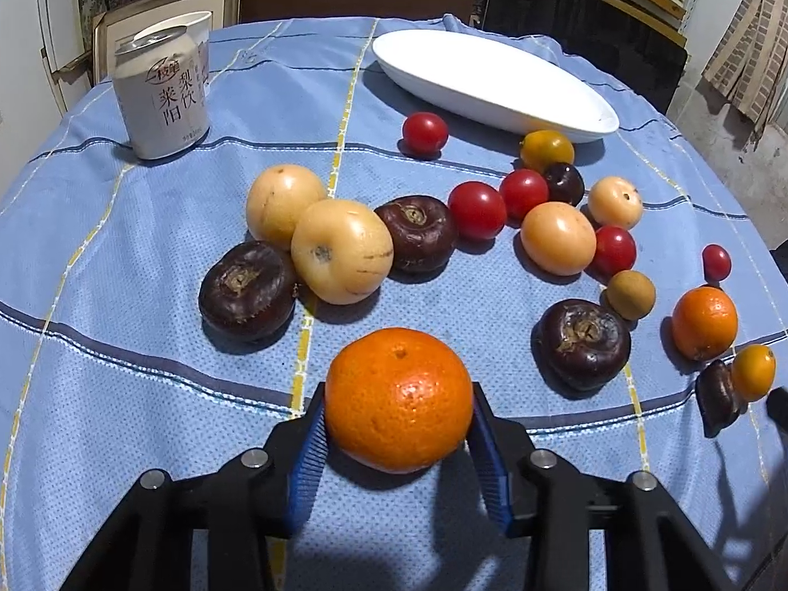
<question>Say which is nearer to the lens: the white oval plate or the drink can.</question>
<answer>The drink can is closest.</answer>
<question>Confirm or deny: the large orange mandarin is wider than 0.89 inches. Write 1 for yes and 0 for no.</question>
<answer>1</answer>
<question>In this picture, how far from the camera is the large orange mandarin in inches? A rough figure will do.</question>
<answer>I'd estimate 4 inches.</answer>
